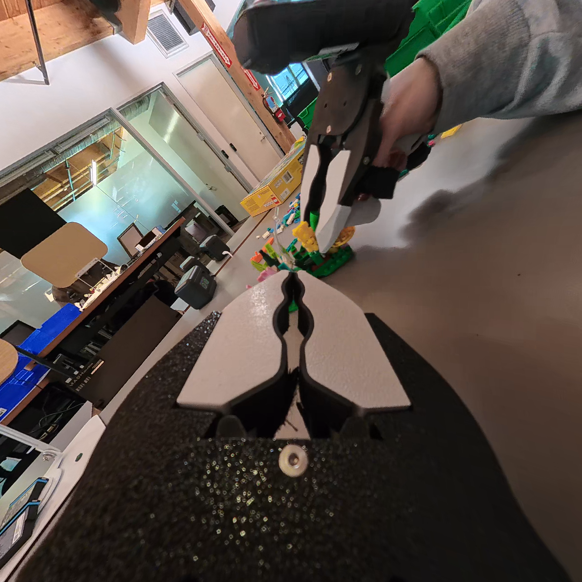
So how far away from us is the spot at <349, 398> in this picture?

6.5 cm.

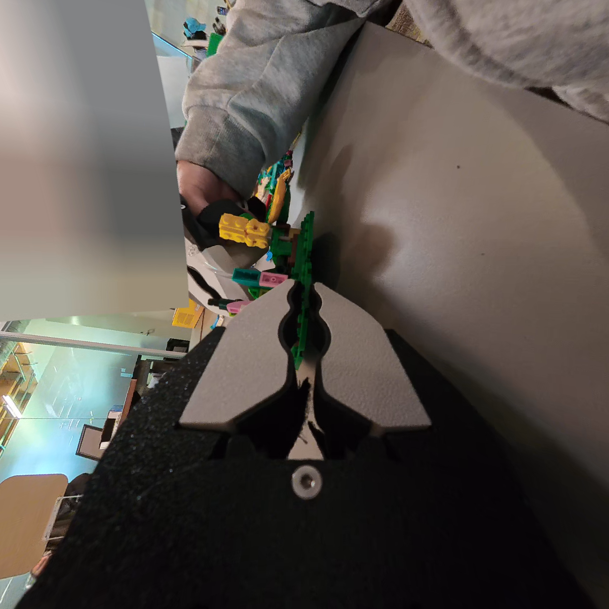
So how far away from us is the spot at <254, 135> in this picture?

24.1 cm.

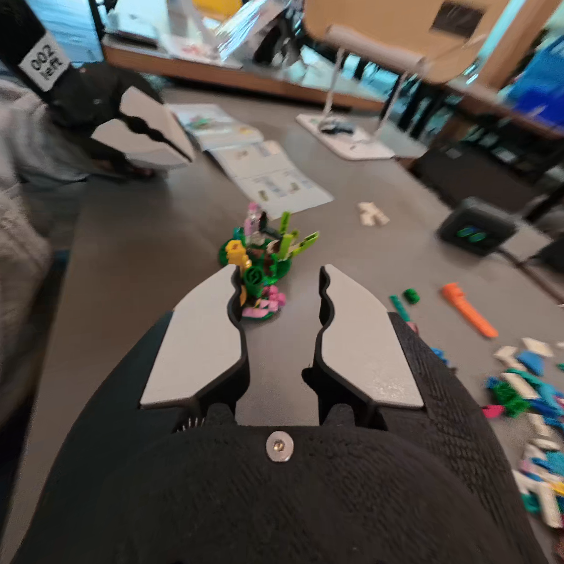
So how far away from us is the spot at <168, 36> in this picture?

61.1 cm.

